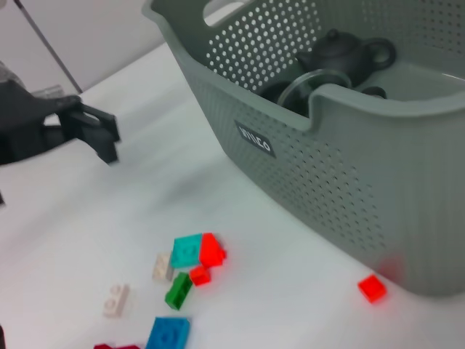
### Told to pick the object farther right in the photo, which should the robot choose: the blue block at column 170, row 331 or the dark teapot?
the dark teapot

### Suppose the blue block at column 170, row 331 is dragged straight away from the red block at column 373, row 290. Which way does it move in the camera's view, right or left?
left

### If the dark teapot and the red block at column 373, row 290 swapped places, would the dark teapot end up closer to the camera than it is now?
yes

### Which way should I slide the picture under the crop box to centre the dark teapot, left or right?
left

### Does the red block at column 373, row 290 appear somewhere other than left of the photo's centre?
yes

